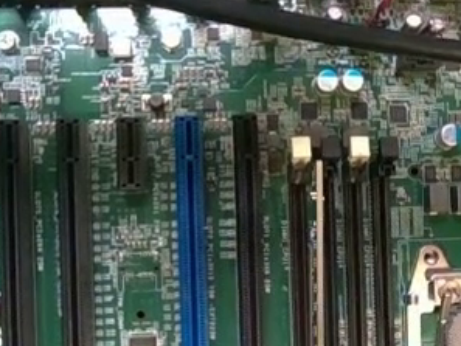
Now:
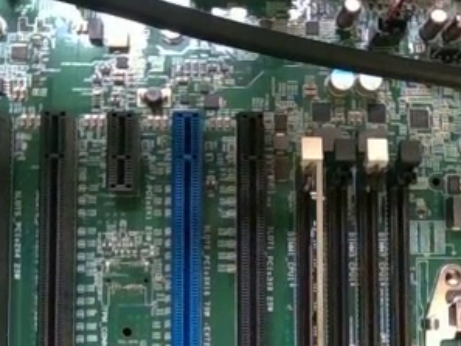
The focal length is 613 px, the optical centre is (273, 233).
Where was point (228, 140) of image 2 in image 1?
[226, 139]
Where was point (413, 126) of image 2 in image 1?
[393, 121]
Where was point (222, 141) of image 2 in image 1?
[220, 141]
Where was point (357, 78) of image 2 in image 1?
[341, 79]
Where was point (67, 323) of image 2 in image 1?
[87, 308]
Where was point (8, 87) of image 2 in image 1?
[24, 97]
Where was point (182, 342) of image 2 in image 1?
[190, 322]
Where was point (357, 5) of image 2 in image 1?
[340, 12]
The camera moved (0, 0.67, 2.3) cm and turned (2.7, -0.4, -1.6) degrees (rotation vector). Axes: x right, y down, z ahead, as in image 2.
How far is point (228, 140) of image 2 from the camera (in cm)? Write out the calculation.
Match in image 1: (226, 139)
Lens distortion: small
Without the rotation = (226, 139) rotated by (-2.7, 0.4, 1.6) degrees = (233, 167)
Disparity in y = 167 − 140 = 27 px
Pixels from centre = 167 − 233 = -66 px
Depth = (focal length × move down − pixels from centre × move ahead) ÷ disparity = (613 × 0.67 − (-66) × 2.3) ÷ 27 = (410.71 − (-151.8)) ÷ 27 = 562.51 ÷ 27 = 20.8 cm
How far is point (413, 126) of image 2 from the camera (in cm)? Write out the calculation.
Match in image 1: (393, 121)
Lens distortion: small
Without the rotation = (393, 121) rotated by (-2.7, 0.4, 1.6) degrees = (399, 154)
Disparity in y = 154 − 126 = 28 px
Pixels from centre = 154 − 233 = -79 px
Depth = (focal length × move down − pixels from centre × move ahead) ÷ disparity = (613 × 0.67 − (-79) × 2.3) ÷ 28 = (410.71 − (-181.7)) ÷ 28 = 592.41 ÷ 28 = 21.2 cm
